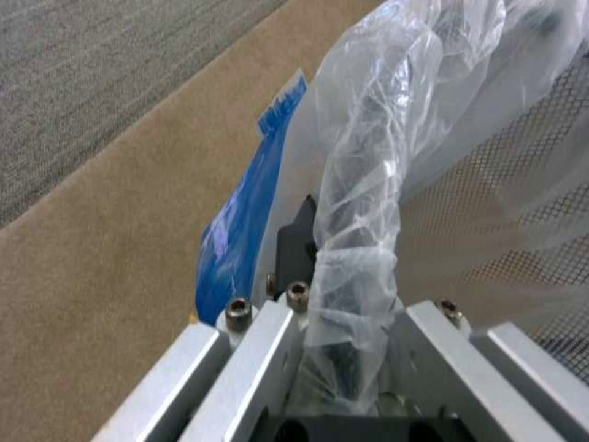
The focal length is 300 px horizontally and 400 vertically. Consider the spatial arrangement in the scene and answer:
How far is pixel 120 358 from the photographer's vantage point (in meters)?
0.39

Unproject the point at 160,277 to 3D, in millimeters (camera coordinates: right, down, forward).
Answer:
(-204, 62, 445)

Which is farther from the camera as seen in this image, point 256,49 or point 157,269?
point 256,49

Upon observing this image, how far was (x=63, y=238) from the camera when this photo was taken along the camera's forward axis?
415 mm

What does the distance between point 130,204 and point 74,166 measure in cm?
9.6

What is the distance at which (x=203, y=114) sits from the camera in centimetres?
59.1

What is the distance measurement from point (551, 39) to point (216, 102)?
1.863ft

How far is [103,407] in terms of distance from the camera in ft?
1.19

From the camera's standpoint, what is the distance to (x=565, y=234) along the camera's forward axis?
18.3 cm

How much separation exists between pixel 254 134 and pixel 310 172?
510 mm

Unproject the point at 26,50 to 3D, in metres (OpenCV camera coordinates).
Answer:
(-0.463, -0.220, 0.503)

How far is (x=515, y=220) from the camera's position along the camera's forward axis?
0.20 metres

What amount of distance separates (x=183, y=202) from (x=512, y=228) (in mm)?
455

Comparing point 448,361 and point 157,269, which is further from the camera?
point 157,269

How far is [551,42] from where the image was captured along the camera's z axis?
5.54 inches

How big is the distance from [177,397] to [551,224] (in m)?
0.23

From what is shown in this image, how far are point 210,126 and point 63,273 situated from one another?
0.31m

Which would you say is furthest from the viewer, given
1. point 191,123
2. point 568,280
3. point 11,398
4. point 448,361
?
point 191,123

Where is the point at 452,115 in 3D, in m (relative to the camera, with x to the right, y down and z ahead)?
(0.068, -0.035, 0.129)

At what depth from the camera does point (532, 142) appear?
17.9 centimetres

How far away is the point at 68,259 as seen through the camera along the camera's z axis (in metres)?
0.41

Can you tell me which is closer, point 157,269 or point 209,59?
point 157,269

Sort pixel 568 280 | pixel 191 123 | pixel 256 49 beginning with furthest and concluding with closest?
pixel 256 49, pixel 191 123, pixel 568 280
